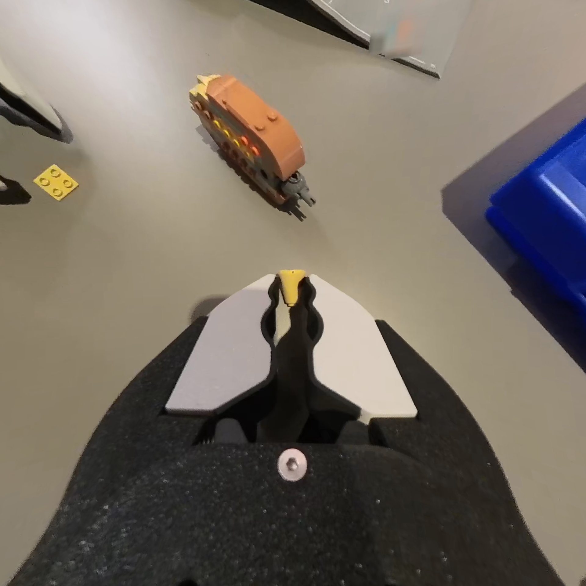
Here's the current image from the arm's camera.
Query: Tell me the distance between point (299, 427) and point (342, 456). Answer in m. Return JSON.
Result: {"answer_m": 0.09}
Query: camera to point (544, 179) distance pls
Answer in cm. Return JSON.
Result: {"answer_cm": 11}
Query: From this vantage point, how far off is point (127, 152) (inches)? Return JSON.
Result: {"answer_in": 6}
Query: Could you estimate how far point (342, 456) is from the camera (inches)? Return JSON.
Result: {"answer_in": 2}
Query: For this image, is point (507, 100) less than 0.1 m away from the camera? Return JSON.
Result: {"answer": false}
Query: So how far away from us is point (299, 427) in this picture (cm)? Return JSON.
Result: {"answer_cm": 14}
